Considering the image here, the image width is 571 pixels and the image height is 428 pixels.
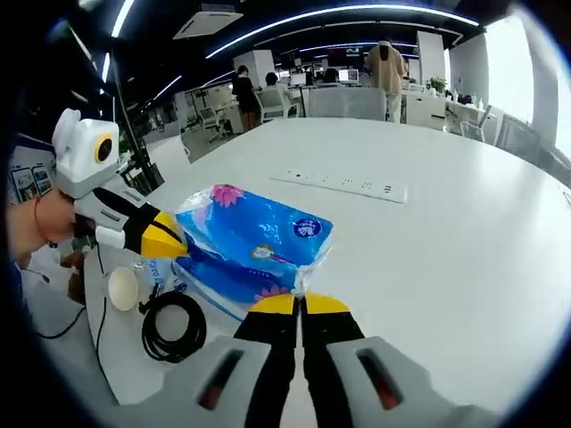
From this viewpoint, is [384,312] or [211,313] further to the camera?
[211,313]

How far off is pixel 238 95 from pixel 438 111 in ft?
14.11

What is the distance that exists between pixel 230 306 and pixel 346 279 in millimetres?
138

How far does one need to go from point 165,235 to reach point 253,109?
3.52 m

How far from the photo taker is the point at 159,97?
12.264ft

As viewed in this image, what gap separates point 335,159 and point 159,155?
6.405 ft

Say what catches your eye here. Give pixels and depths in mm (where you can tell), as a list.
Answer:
- white power strip [343, 185]: 364 mm
- small white cup [122, 287]
- black cable coil [174, 325]

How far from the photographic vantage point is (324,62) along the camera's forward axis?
265.8cm

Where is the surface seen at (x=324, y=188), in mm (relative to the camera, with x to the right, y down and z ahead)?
(58, -39, 368)

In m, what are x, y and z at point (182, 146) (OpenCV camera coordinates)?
(-1.267, -0.695, 1.769)

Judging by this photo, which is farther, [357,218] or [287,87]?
[287,87]

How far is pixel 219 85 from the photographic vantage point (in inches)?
179.52

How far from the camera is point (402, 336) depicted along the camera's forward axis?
13.7 centimetres

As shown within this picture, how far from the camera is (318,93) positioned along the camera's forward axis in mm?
934

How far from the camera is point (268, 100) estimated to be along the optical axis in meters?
2.57

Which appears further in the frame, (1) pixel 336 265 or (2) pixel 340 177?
(2) pixel 340 177

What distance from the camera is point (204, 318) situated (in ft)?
0.61

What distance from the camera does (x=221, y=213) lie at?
6.65 inches
